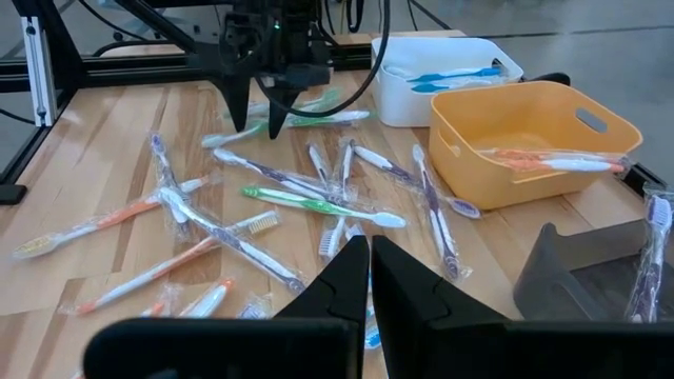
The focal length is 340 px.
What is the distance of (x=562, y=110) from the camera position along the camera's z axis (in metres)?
0.443

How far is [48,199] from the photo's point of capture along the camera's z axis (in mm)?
372

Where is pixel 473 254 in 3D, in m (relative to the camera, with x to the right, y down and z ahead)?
(0.136, 0.063, 0.339)

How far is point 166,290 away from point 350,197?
0.193 metres

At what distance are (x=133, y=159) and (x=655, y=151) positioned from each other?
105.73 inches

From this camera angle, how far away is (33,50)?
1.552ft

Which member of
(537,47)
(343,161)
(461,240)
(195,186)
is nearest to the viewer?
(461,240)

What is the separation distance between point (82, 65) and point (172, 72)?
0.133 meters

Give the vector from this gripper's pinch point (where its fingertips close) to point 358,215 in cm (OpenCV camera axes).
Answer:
(1.2, 0.6, 23.9)

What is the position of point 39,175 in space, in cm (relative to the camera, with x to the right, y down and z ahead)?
(-35.2, -1.9, 40.1)

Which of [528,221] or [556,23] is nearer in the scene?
[528,221]

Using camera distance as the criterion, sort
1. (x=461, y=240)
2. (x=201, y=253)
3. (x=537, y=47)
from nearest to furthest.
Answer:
1. (x=201, y=253)
2. (x=461, y=240)
3. (x=537, y=47)

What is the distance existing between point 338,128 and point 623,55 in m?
3.773

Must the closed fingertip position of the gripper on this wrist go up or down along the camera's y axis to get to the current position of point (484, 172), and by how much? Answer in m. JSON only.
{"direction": "up", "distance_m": 0.037}

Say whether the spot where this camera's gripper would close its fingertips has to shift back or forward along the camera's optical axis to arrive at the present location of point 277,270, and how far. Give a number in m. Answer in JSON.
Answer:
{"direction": "forward", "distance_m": 0.199}

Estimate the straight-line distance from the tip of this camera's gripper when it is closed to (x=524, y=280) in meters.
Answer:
0.237

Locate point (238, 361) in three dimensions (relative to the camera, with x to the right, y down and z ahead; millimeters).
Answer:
(-10, 18, 36)

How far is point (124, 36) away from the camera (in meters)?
0.671

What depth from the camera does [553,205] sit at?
0.392 m

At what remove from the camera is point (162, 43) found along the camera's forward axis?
26.31 inches

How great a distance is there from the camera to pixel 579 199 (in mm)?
401

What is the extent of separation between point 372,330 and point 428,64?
442mm

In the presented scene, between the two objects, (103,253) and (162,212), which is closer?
(103,253)

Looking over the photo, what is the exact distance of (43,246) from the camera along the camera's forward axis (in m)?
0.321

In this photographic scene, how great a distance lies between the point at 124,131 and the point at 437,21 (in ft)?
11.985

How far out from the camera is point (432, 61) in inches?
21.94
